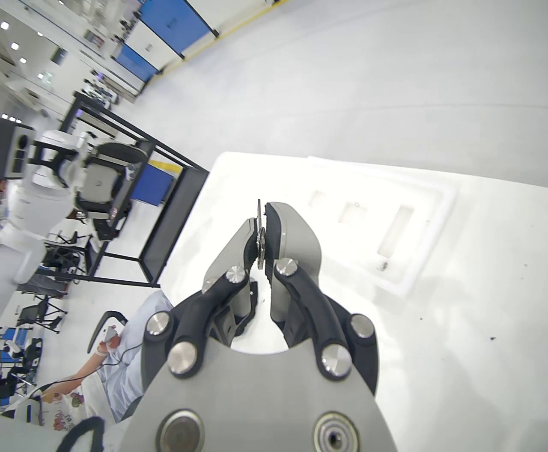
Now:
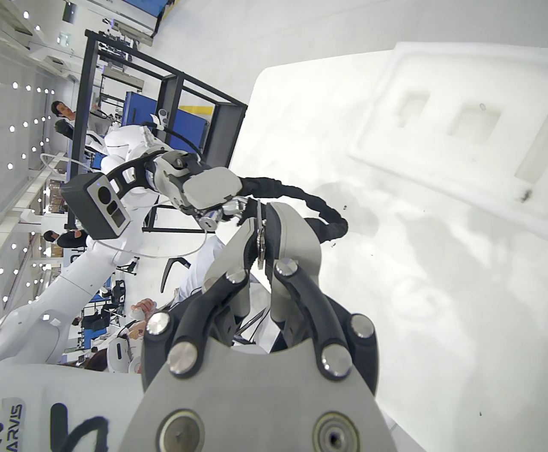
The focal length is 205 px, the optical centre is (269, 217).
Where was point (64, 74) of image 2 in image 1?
[37, 107]
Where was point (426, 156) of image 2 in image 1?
[325, 235]
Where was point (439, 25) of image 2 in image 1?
[363, 134]
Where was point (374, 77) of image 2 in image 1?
[298, 174]
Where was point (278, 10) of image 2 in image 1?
[248, 102]
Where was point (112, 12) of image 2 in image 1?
[102, 67]
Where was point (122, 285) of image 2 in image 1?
[39, 344]
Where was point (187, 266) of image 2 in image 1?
[124, 323]
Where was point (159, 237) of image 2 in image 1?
[96, 289]
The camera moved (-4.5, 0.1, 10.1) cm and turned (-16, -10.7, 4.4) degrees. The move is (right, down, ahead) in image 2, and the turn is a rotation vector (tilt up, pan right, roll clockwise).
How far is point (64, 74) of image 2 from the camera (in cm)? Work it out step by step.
Same point in image 1: (37, 107)
Lens distortion: too large to triangulate
Depth ≈ 441.5 cm
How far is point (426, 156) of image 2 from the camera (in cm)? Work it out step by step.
Same point in image 1: (325, 235)
Lens distortion: too large to triangulate
Depth ≈ 30.4 cm
